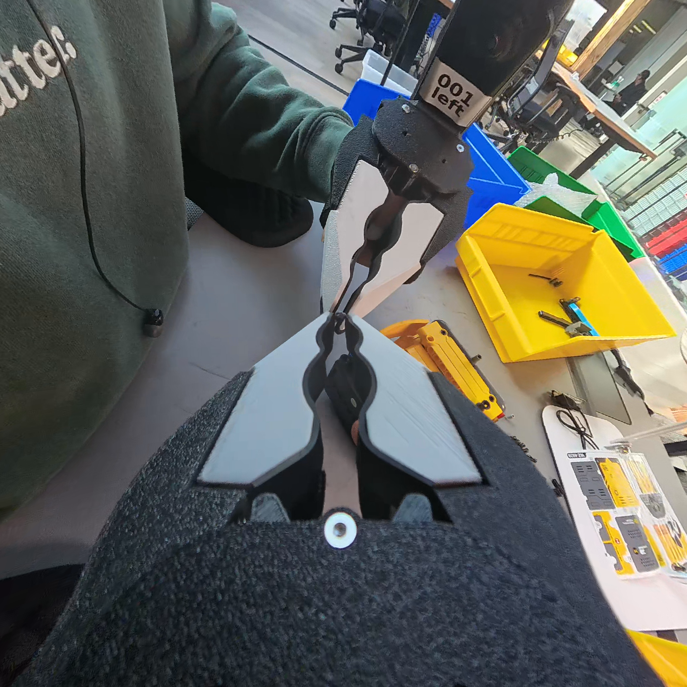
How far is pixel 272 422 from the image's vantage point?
0.253ft

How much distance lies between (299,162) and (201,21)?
139 millimetres

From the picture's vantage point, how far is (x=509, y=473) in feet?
0.213

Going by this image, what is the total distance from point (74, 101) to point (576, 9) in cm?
557.0

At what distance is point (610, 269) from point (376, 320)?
18.24 inches

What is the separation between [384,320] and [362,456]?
0.296 metres

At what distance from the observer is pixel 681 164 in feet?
12.761

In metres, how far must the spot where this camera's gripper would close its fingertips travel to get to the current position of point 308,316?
0.171

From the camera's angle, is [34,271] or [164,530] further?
[34,271]

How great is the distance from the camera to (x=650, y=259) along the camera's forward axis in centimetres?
377.6

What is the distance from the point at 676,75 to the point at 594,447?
7048mm

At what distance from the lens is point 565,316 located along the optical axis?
0.530 meters

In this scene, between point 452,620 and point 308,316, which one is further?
point 308,316

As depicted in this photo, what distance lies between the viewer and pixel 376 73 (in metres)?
1.944

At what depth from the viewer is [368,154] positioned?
6.93 inches

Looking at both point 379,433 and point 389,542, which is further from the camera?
point 379,433

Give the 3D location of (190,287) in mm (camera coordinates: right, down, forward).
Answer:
(-149, -55, 281)

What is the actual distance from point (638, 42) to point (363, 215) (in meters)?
7.840

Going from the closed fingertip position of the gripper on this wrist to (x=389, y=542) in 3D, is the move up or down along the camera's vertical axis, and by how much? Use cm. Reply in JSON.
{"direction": "down", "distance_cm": 4.9}

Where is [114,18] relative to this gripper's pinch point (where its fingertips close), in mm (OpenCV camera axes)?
(-126, -165, 7)

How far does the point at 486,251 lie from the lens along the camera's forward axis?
0.481m

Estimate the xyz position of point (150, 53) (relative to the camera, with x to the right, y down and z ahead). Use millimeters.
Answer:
(-123, -185, 184)

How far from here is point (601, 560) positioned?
30.6 cm

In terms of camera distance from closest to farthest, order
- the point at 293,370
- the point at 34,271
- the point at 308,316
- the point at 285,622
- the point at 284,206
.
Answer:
the point at 285,622
the point at 293,370
the point at 34,271
the point at 308,316
the point at 284,206

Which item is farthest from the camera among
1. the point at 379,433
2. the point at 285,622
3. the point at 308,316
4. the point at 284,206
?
the point at 284,206

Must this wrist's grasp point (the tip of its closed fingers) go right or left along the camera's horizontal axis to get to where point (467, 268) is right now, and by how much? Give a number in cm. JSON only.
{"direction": "right", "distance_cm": 18.6}

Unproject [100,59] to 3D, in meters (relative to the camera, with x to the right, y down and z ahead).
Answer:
(-0.129, -0.151, 0.153)
